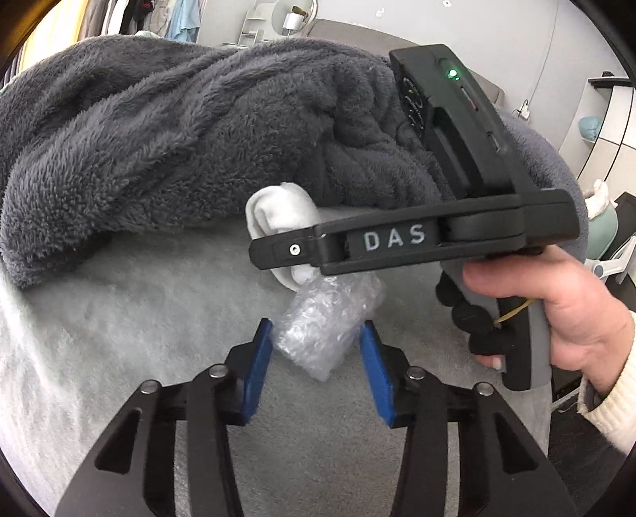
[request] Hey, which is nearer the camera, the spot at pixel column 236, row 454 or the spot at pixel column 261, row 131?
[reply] spot at pixel column 236, row 454
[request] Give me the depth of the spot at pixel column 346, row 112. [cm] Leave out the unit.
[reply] 21.9
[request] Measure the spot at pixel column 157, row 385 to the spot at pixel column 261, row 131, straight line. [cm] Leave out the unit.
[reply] 14.5
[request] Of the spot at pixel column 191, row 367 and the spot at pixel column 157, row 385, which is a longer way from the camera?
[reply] spot at pixel column 191, row 367
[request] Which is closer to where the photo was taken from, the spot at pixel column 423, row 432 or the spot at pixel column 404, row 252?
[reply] spot at pixel column 423, row 432
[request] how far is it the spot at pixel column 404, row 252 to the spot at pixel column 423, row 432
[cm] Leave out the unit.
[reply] 5.6
